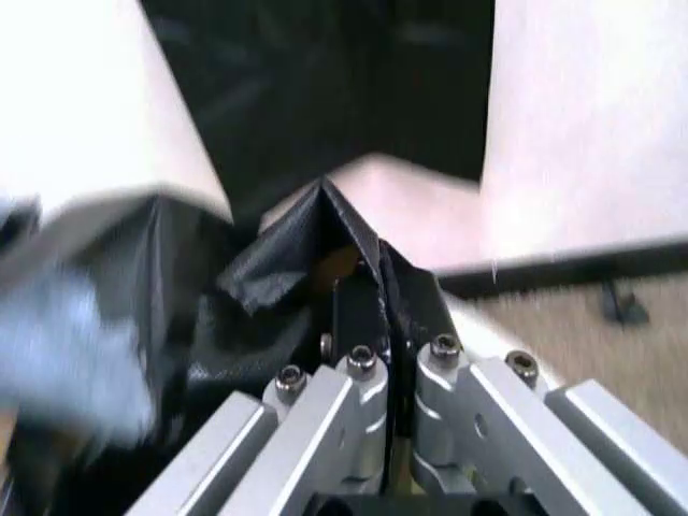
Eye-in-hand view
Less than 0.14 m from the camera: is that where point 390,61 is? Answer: No
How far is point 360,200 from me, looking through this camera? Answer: 0.461 m
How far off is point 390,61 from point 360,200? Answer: 0.162 m
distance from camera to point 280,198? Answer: 0.412 m
